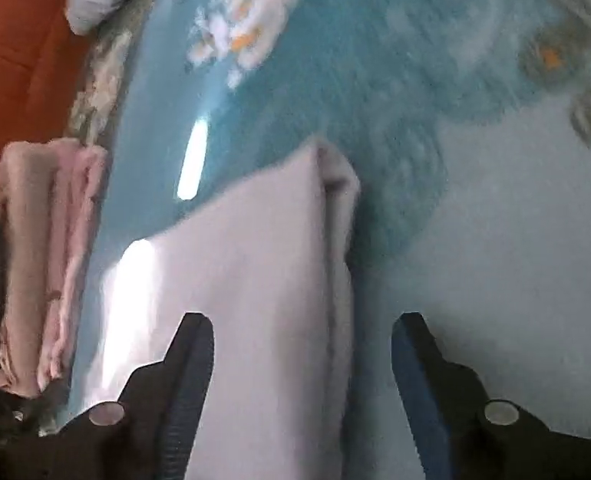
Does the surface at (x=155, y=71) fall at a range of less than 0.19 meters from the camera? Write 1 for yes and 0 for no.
0
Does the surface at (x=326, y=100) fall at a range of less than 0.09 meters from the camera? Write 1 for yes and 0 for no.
0
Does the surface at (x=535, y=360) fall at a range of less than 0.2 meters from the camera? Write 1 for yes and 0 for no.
1
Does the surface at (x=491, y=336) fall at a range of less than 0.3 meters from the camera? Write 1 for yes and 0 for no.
1
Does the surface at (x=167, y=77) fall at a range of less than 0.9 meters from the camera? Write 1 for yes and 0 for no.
1
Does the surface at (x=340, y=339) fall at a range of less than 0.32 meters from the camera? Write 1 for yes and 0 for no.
1
